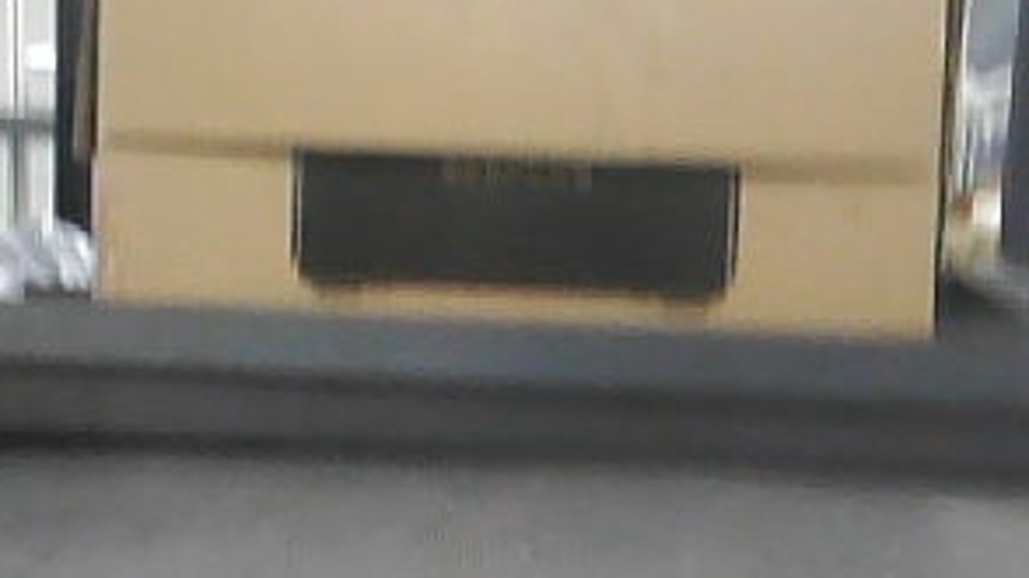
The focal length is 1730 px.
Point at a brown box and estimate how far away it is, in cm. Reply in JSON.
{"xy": [512, 57], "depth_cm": 94.0}
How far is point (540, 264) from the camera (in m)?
0.949
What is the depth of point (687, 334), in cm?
92.4
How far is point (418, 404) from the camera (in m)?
0.940
